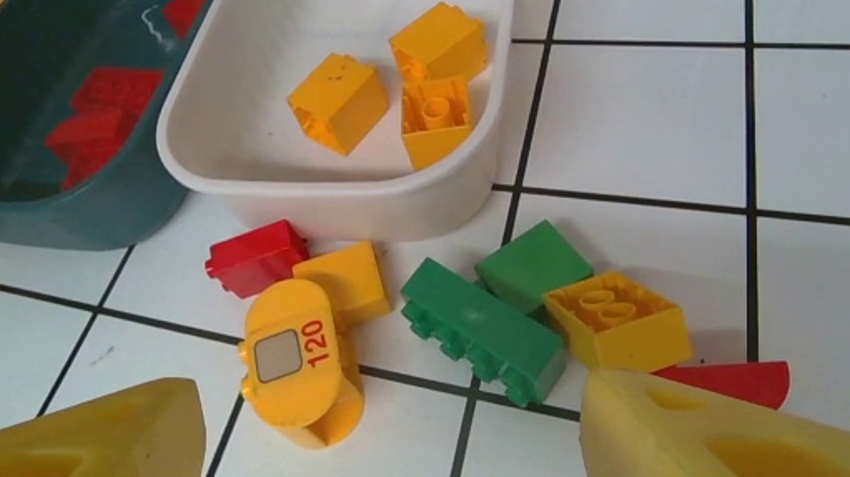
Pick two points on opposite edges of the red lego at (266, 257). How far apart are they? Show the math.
Actual size: about 4.4 cm
Edge pixels: (213, 277), (305, 243)
Apparent size = sqrt((305 - 213)^2 + (277 - 243)^2) = 98 px
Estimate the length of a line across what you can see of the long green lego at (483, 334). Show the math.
Actual size: about 6.6 cm
Edge pixels: (407, 283), (554, 381)
Apparent size = sqrt((554 - 407)^2 + (381 - 283)^2) = 177 px
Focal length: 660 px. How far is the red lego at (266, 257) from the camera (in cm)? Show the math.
Distance from the camera = focal length * actual size / apparent size = 660 * 4.4 / 98 = 29.6 cm
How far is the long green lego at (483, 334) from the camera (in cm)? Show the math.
Distance from the camera = focal length * actual size / apparent size = 660 * 6.6 / 177 = 24.6 cm
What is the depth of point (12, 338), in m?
0.34
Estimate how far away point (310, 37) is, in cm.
41.8
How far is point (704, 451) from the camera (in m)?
0.07
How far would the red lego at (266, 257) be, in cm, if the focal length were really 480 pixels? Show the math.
Distance from the camera = focal length * actual size / apparent size = 480 * 4.4 / 98 = 21.6 cm
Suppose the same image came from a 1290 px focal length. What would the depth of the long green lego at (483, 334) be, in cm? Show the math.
Distance from the camera = focal length * actual size / apparent size = 1290 * 6.6 / 177 = 48.1 cm
